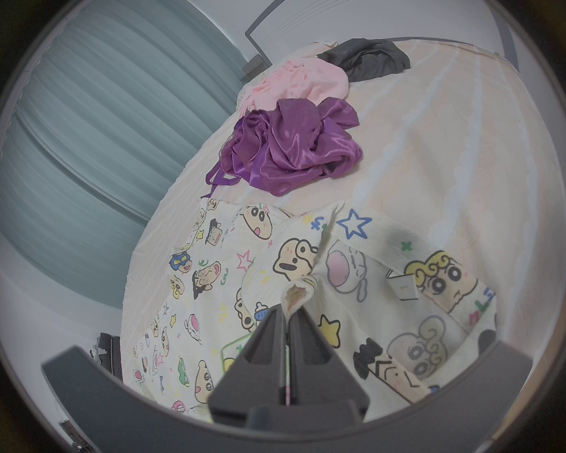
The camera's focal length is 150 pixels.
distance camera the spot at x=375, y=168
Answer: about 13.3 centimetres
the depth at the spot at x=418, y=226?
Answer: about 9.1 centimetres
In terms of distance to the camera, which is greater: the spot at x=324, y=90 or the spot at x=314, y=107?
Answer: the spot at x=324, y=90
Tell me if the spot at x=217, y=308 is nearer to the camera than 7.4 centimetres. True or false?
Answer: false
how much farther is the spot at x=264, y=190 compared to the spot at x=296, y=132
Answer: about 5.5 centimetres
